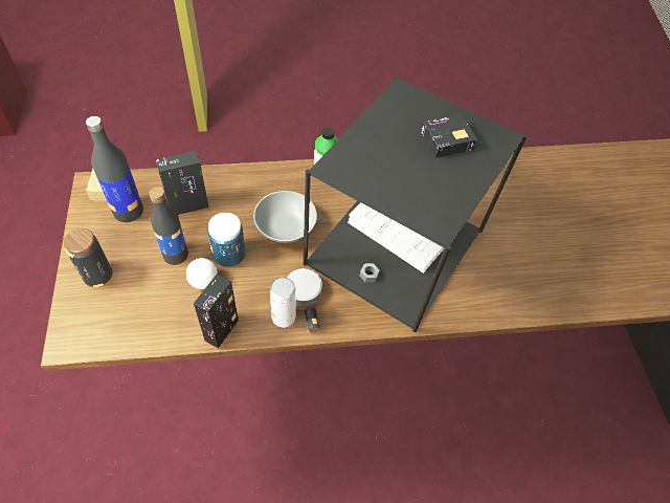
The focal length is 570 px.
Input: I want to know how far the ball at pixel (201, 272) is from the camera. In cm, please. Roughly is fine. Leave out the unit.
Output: 124
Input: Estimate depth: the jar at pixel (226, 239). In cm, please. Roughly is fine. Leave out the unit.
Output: 124
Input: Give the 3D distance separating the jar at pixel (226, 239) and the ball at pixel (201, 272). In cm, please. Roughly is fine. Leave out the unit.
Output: 9
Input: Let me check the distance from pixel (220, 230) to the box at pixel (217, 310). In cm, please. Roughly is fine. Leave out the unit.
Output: 21
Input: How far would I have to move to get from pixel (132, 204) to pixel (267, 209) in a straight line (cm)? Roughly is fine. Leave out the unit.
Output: 33
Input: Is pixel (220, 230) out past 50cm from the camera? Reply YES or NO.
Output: YES
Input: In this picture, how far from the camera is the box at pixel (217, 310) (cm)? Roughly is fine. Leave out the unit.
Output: 111
